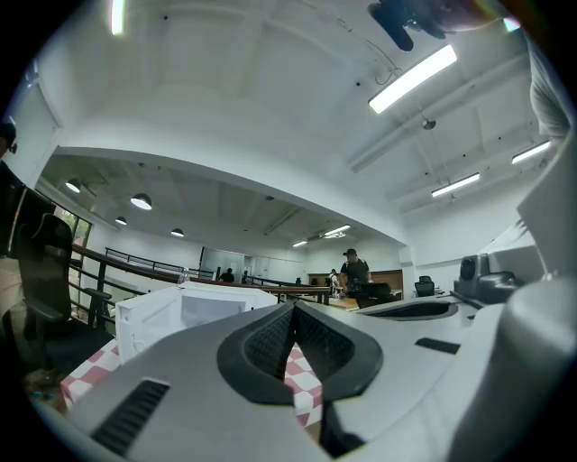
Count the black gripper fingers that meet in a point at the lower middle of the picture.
There are two black gripper fingers.

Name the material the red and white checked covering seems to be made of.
Fabric or thin plastic

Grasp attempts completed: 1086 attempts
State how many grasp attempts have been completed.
1086 grasp attempts have been completed.

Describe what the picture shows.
A wide fisheye view from a gripper shows its two black fingers over a checked covering, with a white box-like object, office chairs, railings and people in a large white room with ceiling lights.

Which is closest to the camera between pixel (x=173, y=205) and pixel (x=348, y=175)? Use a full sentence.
Of pixel (x=173, y=205) and pixel (x=348, y=175), nearest the camera position is pixel (x=348, y=175).

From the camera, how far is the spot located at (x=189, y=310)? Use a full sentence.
The spot located at (x=189, y=310) lies at roughly 0.52 meters from the camera.

